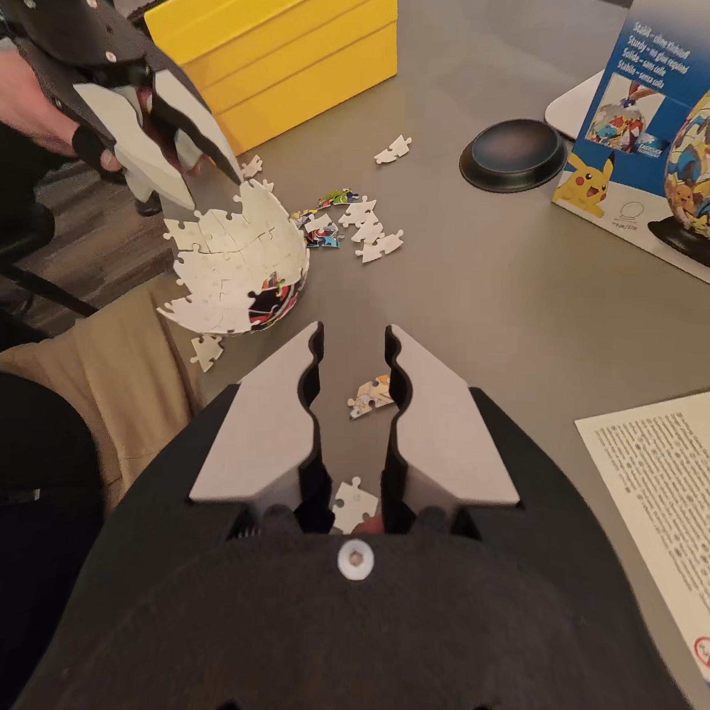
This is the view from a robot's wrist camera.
the spot at pixel (288, 400) depth (from camera) (cm): 9
camera depth of the spot at pixel (701, 672) (cm): 14
viewer distance to the spot at pixel (192, 76) (cm): 31
